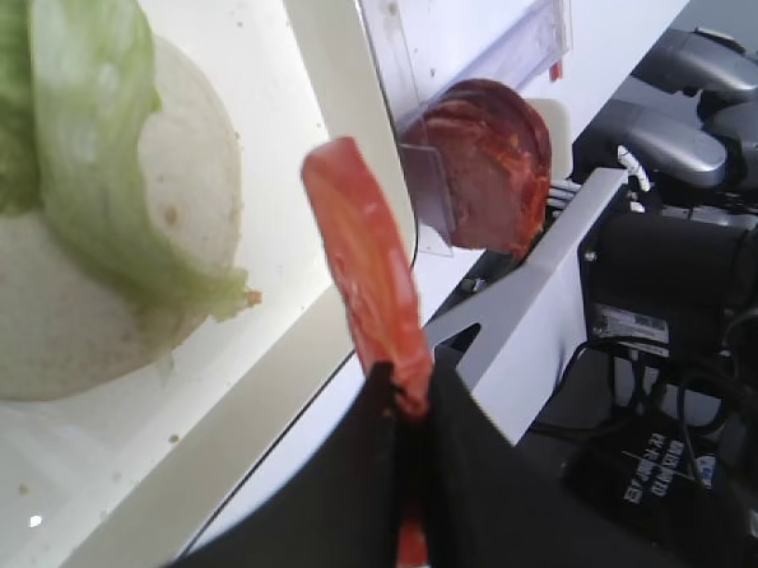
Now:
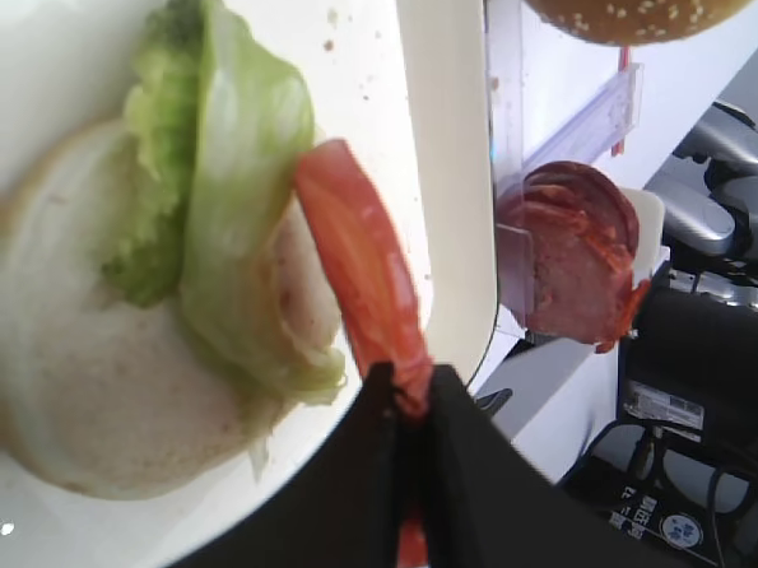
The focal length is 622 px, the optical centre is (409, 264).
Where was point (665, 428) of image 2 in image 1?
[637, 348]
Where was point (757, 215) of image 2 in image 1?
[749, 142]
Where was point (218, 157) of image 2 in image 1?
[52, 67]
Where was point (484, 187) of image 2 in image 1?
[378, 106]
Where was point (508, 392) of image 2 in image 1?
[477, 327]
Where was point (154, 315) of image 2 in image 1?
[24, 224]
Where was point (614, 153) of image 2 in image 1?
[553, 78]
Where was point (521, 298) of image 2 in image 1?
[441, 215]
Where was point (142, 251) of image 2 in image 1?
out of view
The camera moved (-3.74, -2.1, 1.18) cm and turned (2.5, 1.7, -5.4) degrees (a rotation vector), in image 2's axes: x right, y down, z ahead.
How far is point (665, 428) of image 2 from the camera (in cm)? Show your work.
Match in image 1: (637, 348)
Lens distortion: small
Without the rotation = (637, 348) rotated by (-2.5, -1.7, 5.4) degrees = (608, 395)
Disparity in x = 608 - 665 = -57 px
Pixels from centre = 608 - 409 = 199 px
Depth = (focal length · move right - pixels from centre · move ahead) / disparity = (622 · (-3.74) - 199 · 1.18) / (-57) = (-2326.28 - 234.82) / (-57) = -2561.1 / (-57) = 44.9 cm
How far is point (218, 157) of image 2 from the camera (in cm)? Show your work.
Match in image 1: (52, 67)
Lens distortion: small
Without the rotation = (52, 67) rotated by (-2.5, -1.7, 5.4) degrees = (51, 60)
Disparity in x = 51 - 218 = -167 px
Pixels from centre = 51 - 409 = -358 px
Depth = (focal length · move right - pixels from centre · move ahead) / disparity = (622 · (-3.74) - (-358) · 1.18) / (-167) = (-2326.28 - (-422.44)) / (-167) = -1903.84 / (-167) = 11.4 cm
